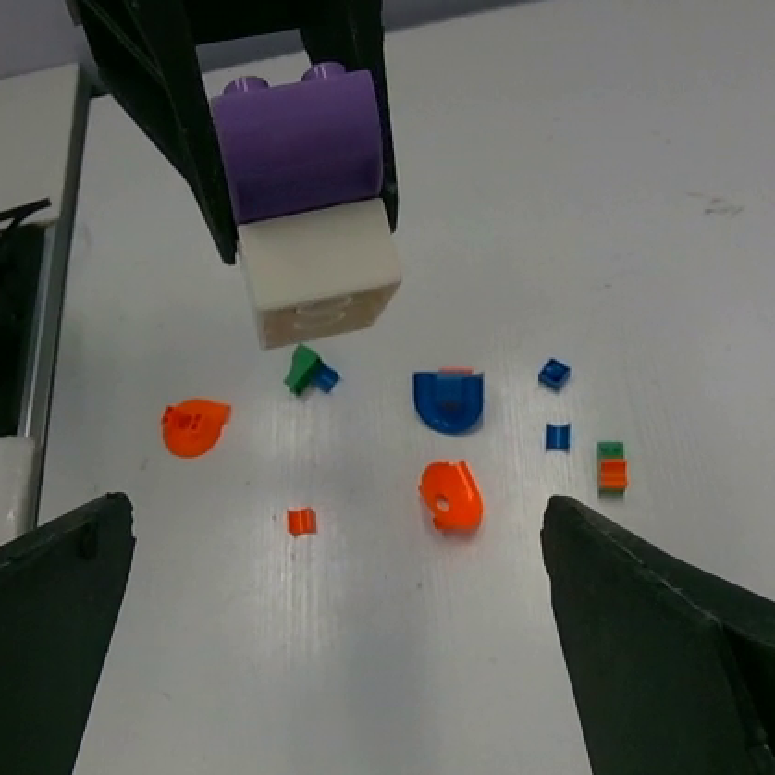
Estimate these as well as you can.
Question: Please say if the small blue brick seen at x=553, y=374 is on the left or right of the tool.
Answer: right

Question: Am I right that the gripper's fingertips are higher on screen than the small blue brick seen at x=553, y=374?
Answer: no

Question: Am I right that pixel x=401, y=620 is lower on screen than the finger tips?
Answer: yes

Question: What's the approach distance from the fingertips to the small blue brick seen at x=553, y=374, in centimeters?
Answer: 26.1

